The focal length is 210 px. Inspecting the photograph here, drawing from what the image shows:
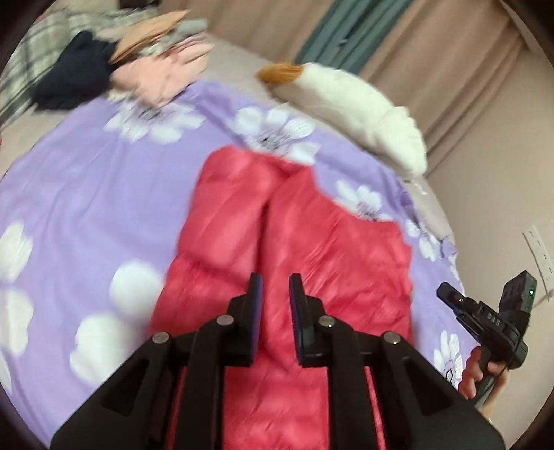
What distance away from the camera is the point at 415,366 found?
5.0 cm

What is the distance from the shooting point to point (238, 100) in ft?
1.514

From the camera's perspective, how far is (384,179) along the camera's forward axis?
54.4 cm

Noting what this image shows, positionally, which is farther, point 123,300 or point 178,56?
point 178,56

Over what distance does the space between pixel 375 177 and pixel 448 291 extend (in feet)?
1.356

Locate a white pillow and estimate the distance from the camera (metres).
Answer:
(356, 104), 0.502 metres

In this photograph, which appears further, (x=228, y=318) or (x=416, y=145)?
(x=416, y=145)

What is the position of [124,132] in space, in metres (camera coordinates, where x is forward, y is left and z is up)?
(0.288, 0.280, 0.174)

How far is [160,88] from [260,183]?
1.233 ft

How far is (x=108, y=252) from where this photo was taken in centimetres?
18.1

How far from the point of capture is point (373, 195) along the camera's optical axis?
0.559 meters

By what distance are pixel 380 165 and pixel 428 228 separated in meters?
0.307

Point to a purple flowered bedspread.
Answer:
(87, 194)

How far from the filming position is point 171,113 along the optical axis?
39.0 centimetres

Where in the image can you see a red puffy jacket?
(294,243)

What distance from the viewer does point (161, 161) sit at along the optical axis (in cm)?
30.1

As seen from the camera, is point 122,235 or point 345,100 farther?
point 345,100

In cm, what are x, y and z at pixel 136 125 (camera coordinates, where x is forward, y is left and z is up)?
(31.5, 27.4, 19.9)

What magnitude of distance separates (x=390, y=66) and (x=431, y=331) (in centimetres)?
133.4

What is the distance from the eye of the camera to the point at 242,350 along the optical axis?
66 mm
